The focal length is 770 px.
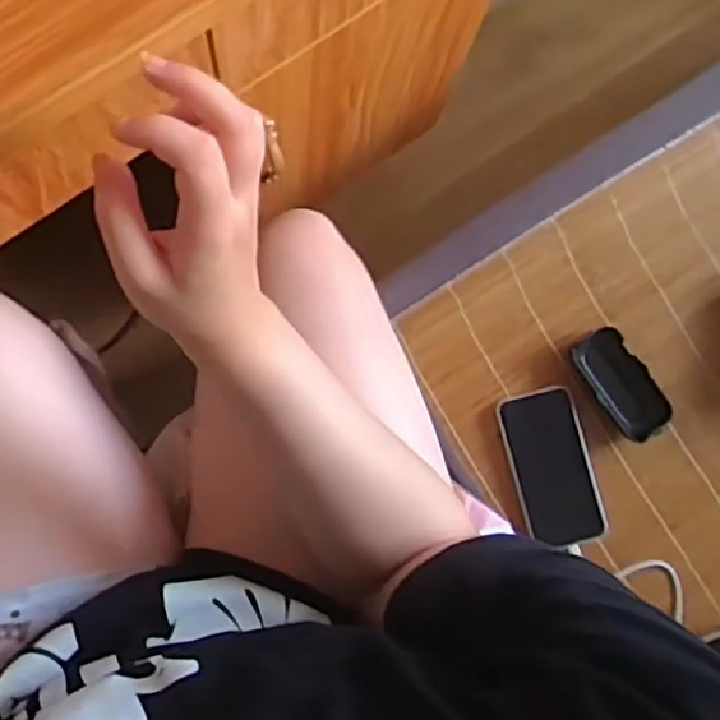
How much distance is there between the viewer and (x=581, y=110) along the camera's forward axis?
1.229m

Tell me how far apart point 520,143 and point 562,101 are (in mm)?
97

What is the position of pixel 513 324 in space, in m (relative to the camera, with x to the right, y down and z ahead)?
(0.149, -0.034, 0.747)

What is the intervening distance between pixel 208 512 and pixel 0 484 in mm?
150

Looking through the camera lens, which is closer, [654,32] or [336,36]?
[336,36]

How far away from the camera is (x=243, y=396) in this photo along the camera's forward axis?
428 mm

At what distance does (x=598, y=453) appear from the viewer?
29.36 inches

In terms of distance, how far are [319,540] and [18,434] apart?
23.4 centimetres

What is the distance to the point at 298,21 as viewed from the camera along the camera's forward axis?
52.8cm

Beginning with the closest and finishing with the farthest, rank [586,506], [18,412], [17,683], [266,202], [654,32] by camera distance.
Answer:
[17,683] < [18,412] < [586,506] < [266,202] < [654,32]

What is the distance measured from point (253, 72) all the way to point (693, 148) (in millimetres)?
432

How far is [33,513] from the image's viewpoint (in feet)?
1.769

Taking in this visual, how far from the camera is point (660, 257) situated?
807 mm

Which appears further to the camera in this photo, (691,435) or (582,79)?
(582,79)

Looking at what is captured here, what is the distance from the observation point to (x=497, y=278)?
733 millimetres

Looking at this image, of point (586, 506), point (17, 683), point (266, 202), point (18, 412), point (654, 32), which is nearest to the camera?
point (17, 683)

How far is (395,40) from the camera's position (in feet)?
2.215

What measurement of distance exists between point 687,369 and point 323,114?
431 mm

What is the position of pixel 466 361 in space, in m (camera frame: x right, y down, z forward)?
(0.102, 0.002, 0.742)

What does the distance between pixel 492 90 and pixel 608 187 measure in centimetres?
71.0

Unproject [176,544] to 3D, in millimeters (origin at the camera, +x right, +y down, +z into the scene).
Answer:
(-148, 149, 614)

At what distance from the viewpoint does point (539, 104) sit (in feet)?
4.237

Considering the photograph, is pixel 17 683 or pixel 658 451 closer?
pixel 17 683
